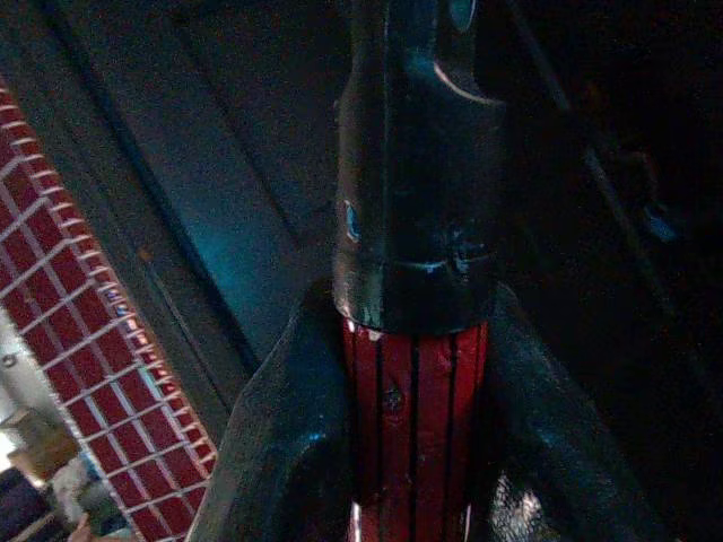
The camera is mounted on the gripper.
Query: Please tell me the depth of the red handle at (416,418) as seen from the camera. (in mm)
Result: about 62 millimetres
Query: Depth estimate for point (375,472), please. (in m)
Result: about 0.071 metres
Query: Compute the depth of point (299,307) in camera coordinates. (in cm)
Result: about 7.6 centimetres
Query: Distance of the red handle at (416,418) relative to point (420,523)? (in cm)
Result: about 2.1 centimetres
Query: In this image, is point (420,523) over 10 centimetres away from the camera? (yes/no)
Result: no
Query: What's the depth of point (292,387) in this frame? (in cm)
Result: about 6.1 centimetres
